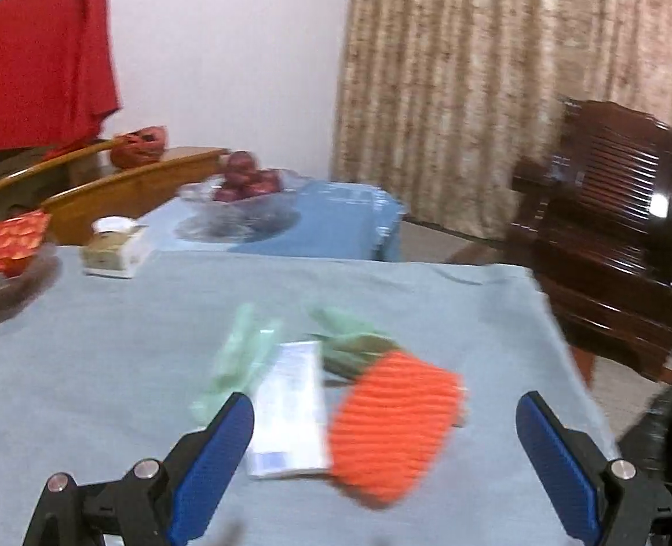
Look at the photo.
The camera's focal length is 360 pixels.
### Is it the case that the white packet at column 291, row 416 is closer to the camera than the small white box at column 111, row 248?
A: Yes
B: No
A

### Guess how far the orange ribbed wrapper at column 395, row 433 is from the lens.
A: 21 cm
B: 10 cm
A

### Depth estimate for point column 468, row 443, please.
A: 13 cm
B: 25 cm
B

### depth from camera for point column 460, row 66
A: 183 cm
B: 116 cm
A

